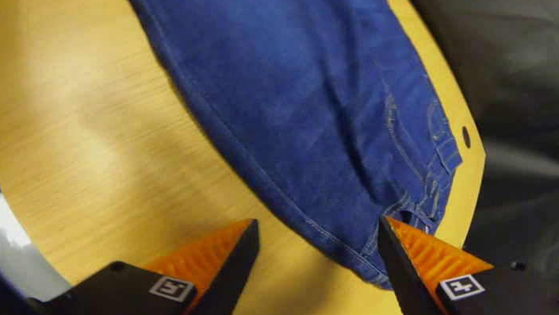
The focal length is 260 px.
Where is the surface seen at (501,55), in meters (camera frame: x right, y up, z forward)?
(0.513, 0.247, 0.376)

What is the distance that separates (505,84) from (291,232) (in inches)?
25.25

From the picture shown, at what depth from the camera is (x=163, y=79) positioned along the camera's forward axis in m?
0.145

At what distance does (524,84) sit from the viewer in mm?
371

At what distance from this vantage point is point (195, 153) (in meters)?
0.156

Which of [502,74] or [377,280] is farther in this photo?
[502,74]

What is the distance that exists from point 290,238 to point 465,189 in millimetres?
443

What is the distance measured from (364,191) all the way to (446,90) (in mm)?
405

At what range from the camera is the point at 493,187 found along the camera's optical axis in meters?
0.656

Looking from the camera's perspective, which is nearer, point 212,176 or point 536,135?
point 212,176

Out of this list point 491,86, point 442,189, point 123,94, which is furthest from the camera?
point 491,86

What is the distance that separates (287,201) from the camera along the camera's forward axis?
0.606 ft

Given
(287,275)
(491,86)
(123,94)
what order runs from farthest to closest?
1. (491,86)
2. (287,275)
3. (123,94)

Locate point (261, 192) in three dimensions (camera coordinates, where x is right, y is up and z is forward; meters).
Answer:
(-0.013, -0.028, 0.177)

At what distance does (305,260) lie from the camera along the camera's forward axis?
19.2 cm

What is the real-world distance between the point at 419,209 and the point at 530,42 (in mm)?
504

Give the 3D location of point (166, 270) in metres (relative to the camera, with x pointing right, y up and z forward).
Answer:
(-0.053, -0.060, 0.098)

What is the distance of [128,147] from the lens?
5.17 inches

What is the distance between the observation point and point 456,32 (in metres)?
0.431

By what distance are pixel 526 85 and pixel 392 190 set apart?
0.532 m

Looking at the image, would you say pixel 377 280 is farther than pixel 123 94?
Yes

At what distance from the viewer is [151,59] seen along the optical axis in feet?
0.460

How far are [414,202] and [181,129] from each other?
259mm
